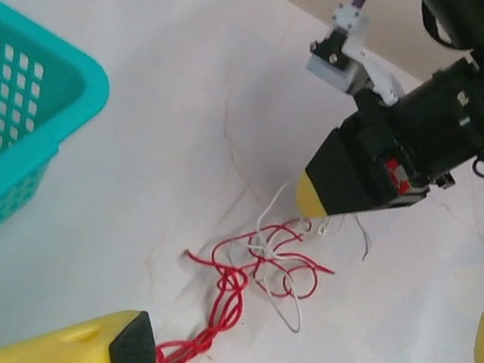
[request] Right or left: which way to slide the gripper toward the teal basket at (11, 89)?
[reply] left
